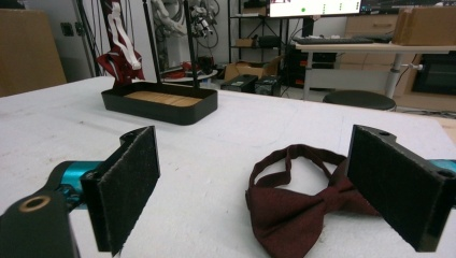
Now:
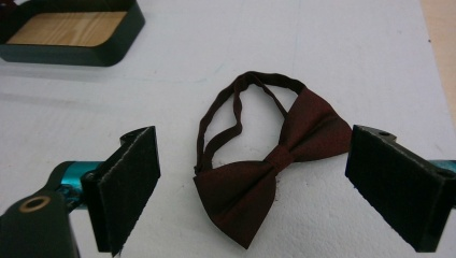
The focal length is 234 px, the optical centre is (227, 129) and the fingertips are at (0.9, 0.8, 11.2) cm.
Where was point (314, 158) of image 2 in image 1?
[362, 211]
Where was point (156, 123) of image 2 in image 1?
[212, 165]
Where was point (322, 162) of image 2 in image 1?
[369, 221]
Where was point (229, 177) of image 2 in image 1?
[281, 197]
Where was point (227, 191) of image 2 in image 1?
[277, 209]
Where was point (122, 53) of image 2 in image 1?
[195, 119]
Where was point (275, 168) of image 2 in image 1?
[325, 202]
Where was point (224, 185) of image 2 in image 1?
[275, 202]
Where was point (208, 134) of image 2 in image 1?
[260, 174]
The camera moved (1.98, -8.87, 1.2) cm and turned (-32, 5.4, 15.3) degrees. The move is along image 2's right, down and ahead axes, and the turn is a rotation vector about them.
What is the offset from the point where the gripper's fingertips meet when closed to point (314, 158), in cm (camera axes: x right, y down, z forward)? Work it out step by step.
In image 1: (362, 211)
Lens distortion: small
Corrected for the turn = (362, 211) rotated by (32, -5.4, -15.3) degrees = (333, 43)
Parallax in y = 43 - 158 = -115 px
Pixels from centre = 43 - 129 = -86 px
Depth = (focal length · move down - pixels from centre · move ahead) / parallax = (234 · (-8.87) - (-86) · 1.2) / (-115) = (-2075.58 - (-103.2)) / (-115) = -1972.38 / (-115) = 17.2 cm
Right of the camera = (x - centre x) · depth / focal length = (314 - 227) · 17.2 / 234 = 6.4 cm
Down from the camera = (y - centre y) · depth / focal length = (158 - 129) · 17.2 / 234 = 2.1 cm
From the fingertips = (right, down, depth) - fingertips = (6.4, 2.1, 17.2) - (0.9, 0.8, 11.2) = (5.5, 1.3, 6.0) cm
Would closing now pinch that exact spot? no
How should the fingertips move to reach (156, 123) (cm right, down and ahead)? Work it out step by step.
In image 1: (212, 165)
Lens distortion: small
Corrected for the turn = (212, 165) rotated by (32, -5.4, -15.3) degrees = (180, 36)
Parallax in y = 36 - 123 = -87 px
Pixels from centre = 36 - 129 = -93 px
Depth = (focal length · move down - pixels from centre · move ahead) / parallax = (234 · (-8.87) - (-93) · 1.2) / (-87) = (-2075.58 - (-111.6)) / (-87) = -1963.98 / (-87) = 22.6 cm
Right of the camera = (x - centre x) · depth / focal length = (156 - 227) · 22.6 / 234 = -6.9 cm
Down from the camera = (y - centre y) · depth / focal length = (123 - 129) · 22.6 / 234 = -0.6 cm
From the fingertips = (right, down, depth) - fingertips = (-6.9, -0.6, 22.6) - (0.9, 0.8, 11.2) = (-7.8, -1.4, 11.4) cm
Would closing now pinch that exact spot? no
